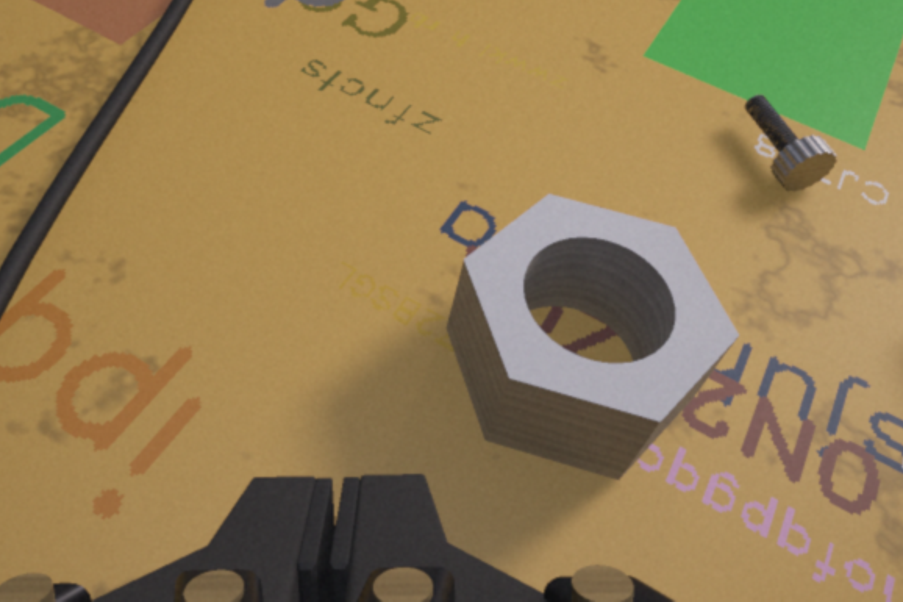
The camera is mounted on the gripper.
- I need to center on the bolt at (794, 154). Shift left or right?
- right
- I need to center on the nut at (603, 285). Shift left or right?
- right
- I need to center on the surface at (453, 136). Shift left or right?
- right
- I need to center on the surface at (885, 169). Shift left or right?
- right
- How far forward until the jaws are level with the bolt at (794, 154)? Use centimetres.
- 10.1 cm
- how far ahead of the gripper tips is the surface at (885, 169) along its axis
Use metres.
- 0.115 m
